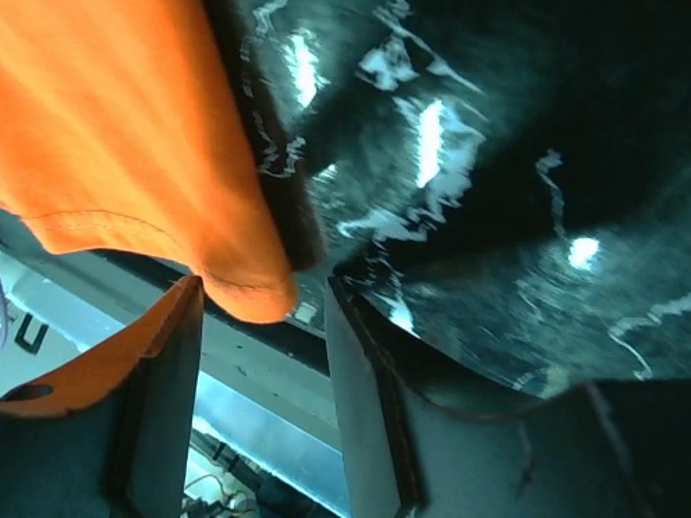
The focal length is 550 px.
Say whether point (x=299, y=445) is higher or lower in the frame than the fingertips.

lower

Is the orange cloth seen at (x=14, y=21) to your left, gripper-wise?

yep

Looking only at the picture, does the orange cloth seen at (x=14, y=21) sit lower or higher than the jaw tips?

higher

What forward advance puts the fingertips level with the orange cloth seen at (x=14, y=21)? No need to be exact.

~3 centimetres

